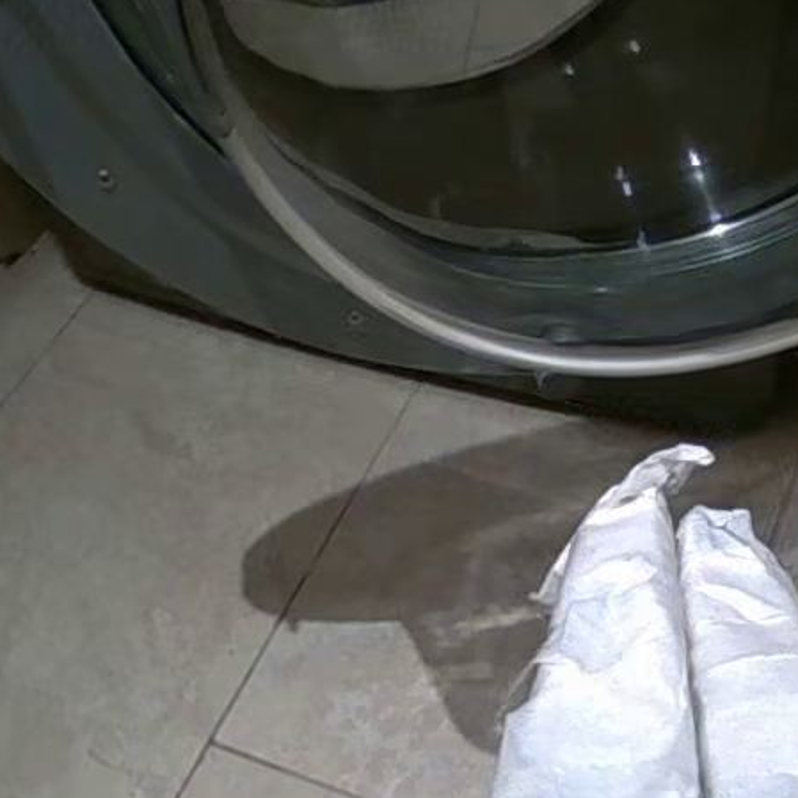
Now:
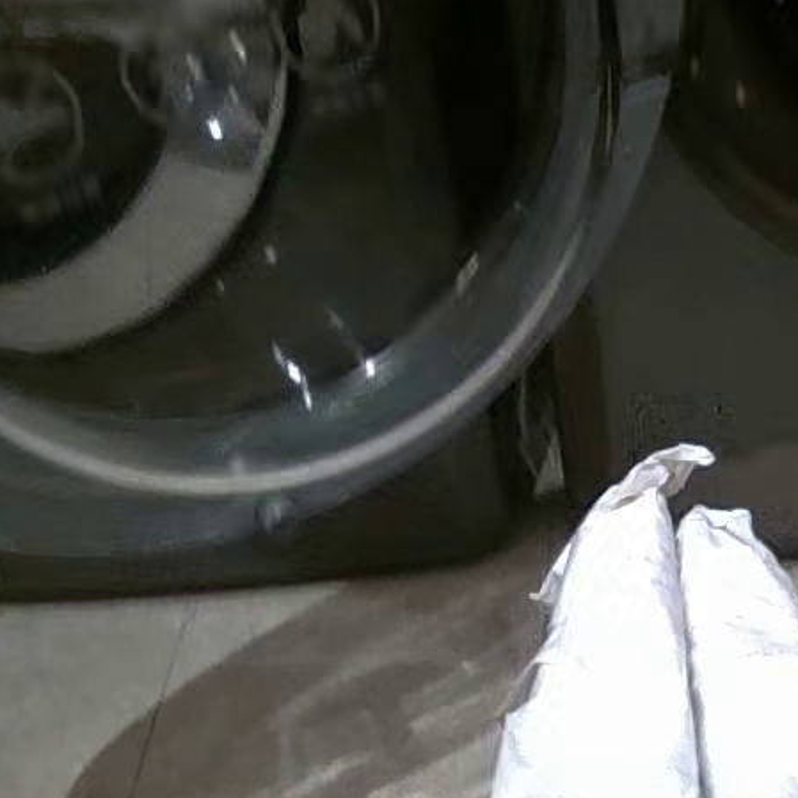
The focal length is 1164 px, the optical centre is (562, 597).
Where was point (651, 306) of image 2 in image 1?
out of view
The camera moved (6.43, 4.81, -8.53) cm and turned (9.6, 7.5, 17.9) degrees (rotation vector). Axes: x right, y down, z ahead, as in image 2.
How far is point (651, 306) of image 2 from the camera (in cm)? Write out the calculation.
In image 1: out of view, so can't triangulate
Depth ≈ 84.2 cm
